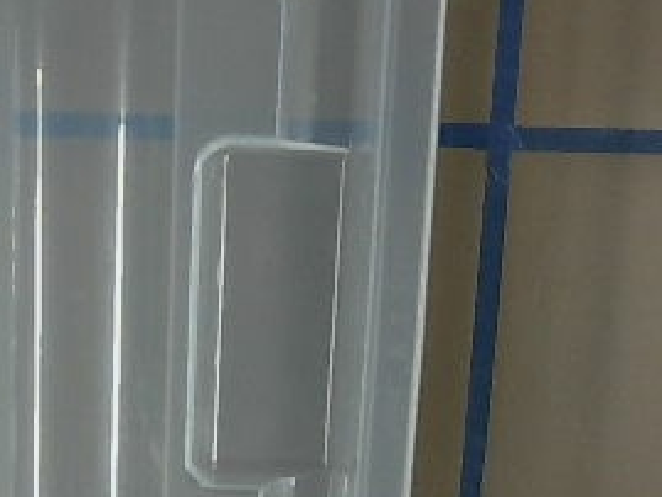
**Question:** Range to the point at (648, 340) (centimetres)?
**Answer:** Roughly 50 centimeters.

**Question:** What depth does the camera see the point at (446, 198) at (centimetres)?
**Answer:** Close to 47 centimeters.

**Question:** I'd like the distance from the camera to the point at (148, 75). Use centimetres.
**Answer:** 44 centimeters or so.

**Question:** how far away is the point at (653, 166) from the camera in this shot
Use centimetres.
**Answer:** Roughly 48 centimeters from the viewpoint.

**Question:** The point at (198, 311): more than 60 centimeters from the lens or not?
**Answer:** no

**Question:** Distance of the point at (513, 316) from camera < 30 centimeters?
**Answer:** no

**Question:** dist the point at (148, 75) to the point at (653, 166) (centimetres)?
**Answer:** Roughly 21 centimeters.

